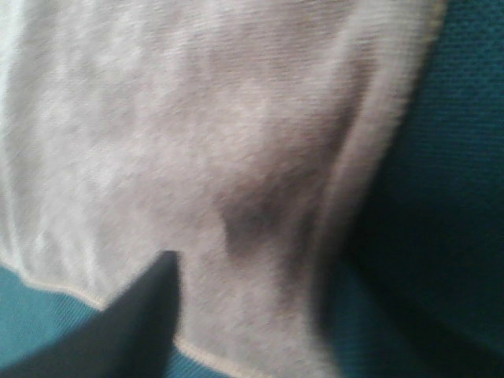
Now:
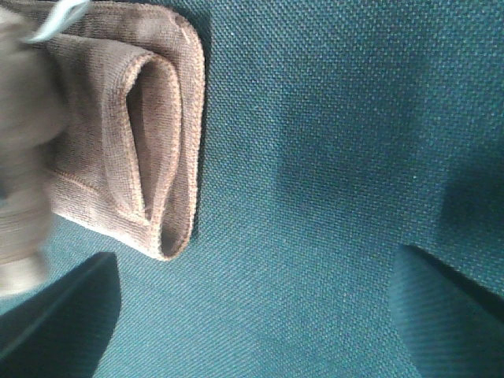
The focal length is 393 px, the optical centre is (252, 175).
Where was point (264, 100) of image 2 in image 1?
out of view
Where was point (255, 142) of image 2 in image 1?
out of view
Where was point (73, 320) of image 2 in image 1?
on the gripper
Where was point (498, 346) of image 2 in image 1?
on the gripper
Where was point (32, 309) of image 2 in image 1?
on the gripper
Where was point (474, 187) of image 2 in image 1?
out of view
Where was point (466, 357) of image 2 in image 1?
on the gripper
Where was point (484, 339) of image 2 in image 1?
on the gripper
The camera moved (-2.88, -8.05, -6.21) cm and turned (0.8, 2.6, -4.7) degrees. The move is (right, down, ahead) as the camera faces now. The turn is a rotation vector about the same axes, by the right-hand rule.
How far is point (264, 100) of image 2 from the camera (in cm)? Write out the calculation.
Same point in image 1: out of view, so can't triangulate
Estimated depth ≈ 16.5 cm
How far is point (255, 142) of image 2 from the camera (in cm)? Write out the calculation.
Same point in image 1: out of view, so can't triangulate
Estimated depth ≈ 17.2 cm
